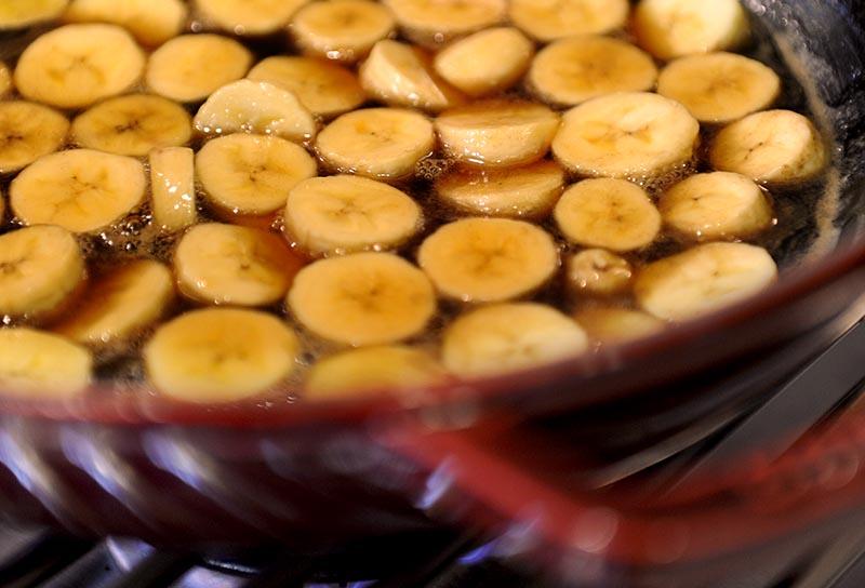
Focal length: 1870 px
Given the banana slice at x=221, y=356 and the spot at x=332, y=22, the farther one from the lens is the spot at x=332, y=22.
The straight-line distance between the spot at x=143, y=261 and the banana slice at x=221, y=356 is 41 mm.
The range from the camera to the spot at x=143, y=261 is 402 mm.
